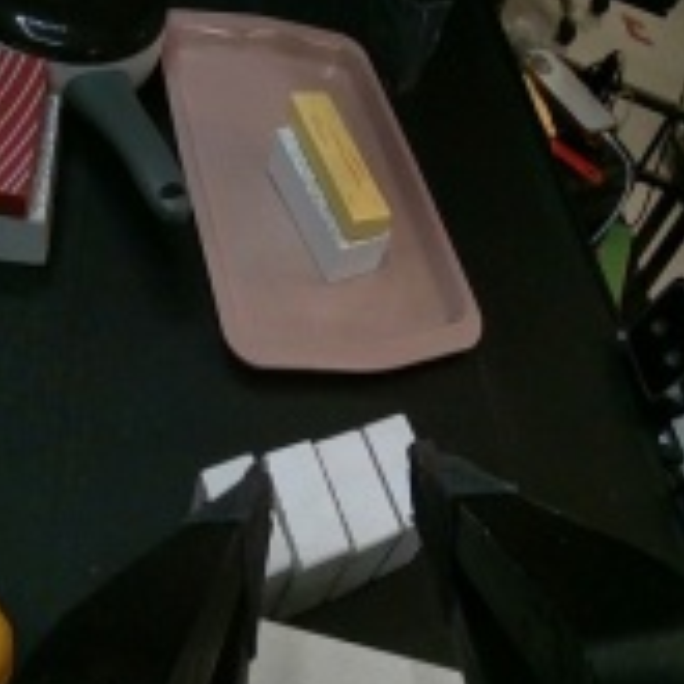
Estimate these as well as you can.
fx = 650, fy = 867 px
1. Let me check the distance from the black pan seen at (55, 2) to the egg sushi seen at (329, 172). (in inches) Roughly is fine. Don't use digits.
five inches
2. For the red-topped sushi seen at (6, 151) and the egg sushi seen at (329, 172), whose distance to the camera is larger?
the egg sushi
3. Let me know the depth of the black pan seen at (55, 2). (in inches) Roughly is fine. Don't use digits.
eleven inches
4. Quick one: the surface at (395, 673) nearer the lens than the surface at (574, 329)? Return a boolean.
true
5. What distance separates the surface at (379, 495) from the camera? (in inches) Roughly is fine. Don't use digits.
nine inches
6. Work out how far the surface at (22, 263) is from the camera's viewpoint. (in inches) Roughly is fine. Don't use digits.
ten inches
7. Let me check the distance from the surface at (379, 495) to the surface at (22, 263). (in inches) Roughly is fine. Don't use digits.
six inches
